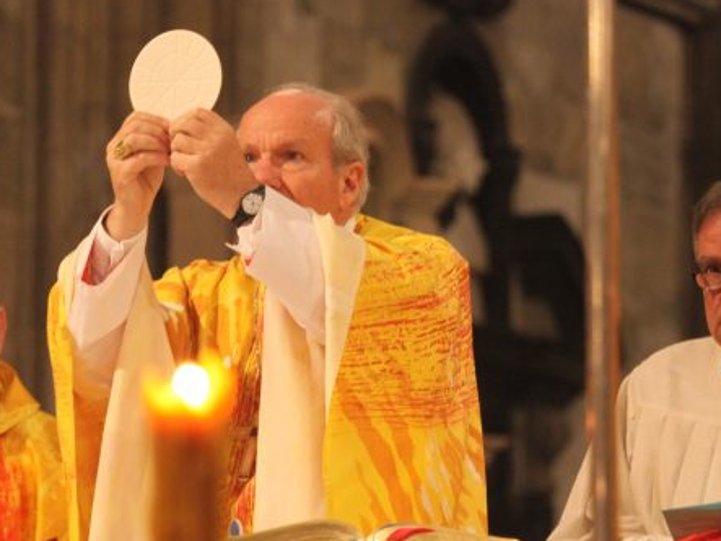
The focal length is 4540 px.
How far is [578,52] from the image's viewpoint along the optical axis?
2790 cm

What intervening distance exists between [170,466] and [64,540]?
23.3ft

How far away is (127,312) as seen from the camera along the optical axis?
9.71 m

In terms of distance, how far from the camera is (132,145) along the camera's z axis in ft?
30.7

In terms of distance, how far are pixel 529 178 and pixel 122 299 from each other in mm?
17530

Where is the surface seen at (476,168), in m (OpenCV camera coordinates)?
(0.67, -0.59, 26.50)

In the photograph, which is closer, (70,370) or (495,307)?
(70,370)

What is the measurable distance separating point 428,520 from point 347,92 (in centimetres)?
1399

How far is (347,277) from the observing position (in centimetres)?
942

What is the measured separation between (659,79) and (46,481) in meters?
19.7

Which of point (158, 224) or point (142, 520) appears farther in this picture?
point (158, 224)

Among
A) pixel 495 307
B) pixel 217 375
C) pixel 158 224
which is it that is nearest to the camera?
pixel 217 375

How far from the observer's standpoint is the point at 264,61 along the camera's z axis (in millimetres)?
22142

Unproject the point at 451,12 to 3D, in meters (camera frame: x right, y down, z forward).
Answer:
(0.51, -1.45, 25.58)

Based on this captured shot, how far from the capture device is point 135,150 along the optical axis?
368 inches

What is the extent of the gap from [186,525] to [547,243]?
22954 millimetres

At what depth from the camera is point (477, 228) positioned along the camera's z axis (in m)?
26.3

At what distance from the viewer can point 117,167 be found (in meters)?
9.41

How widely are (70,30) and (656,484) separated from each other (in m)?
9.52

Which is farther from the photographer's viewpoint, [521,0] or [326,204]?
[521,0]

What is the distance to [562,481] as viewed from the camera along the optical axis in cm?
2746

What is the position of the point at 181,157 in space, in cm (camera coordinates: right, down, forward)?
(-37, -23, 928)

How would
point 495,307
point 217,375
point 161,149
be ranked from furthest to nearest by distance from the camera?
point 495,307 → point 161,149 → point 217,375
